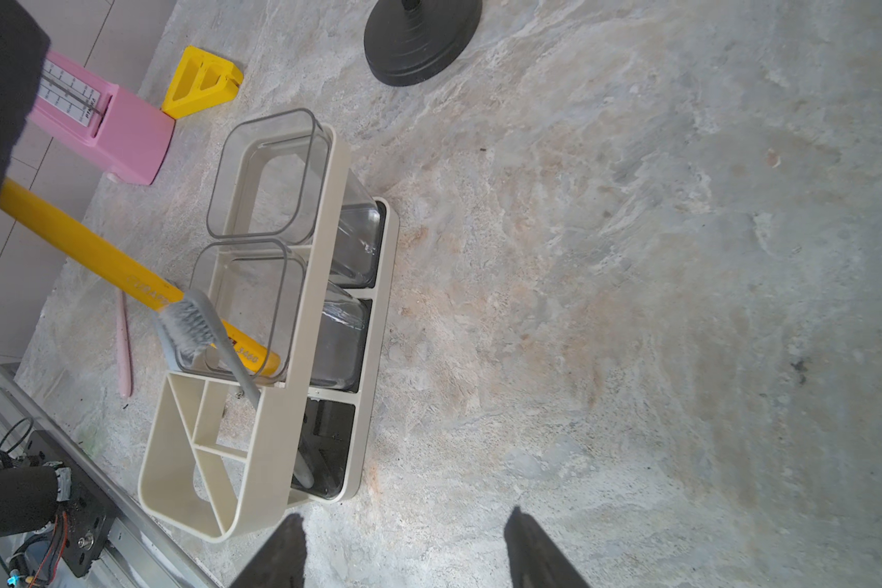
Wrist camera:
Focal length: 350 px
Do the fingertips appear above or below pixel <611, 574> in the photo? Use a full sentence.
In the photo, the fingertips are above pixel <611, 574>.
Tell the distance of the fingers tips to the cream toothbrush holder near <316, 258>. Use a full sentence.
The Euclidean distance from the gripper fingertips to the cream toothbrush holder near <316, 258> is 0.153m.
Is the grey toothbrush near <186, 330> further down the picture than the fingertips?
No.
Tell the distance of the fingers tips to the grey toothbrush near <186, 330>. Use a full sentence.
The Euclidean distance from the gripper fingertips to the grey toothbrush near <186, 330> is 0.127m.
